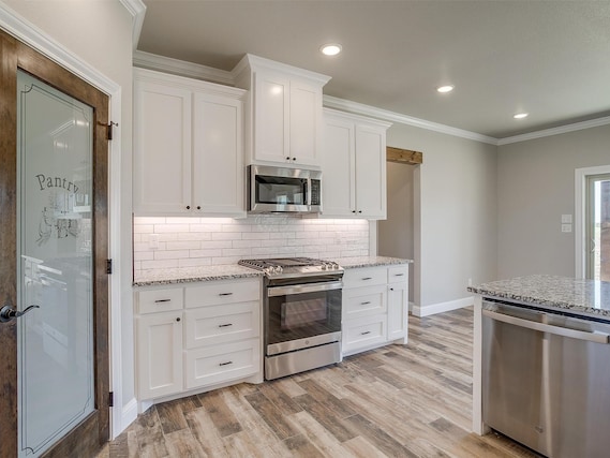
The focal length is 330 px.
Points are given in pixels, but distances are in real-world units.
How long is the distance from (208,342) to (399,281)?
2.10m

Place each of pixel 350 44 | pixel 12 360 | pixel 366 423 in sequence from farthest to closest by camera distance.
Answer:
pixel 350 44 > pixel 366 423 > pixel 12 360

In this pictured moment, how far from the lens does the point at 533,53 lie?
2.91m

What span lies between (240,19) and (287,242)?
81.7 inches

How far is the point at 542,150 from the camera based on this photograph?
5275 millimetres

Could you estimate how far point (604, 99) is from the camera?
13.1ft

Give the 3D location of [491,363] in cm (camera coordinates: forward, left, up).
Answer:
(205, -112, -81)

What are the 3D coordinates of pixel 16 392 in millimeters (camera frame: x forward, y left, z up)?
(1325, 1207, -681)

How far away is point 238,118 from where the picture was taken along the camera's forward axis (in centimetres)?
289

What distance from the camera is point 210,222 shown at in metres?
3.07

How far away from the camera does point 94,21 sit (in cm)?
180

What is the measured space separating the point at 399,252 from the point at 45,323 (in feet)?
15.1

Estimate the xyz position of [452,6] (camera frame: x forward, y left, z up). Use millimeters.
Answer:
(2266, -990, 1493)

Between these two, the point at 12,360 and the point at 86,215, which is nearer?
the point at 12,360

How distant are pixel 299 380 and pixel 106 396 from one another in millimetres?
1474

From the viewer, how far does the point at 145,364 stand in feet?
7.35

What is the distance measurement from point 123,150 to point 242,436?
77.5 inches

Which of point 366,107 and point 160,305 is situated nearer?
point 160,305

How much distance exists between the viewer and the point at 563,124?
195 inches

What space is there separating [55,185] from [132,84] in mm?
1060

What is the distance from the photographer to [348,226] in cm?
402

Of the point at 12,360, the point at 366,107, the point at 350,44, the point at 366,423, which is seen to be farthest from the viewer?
the point at 366,107

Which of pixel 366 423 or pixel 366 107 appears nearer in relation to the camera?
pixel 366 423
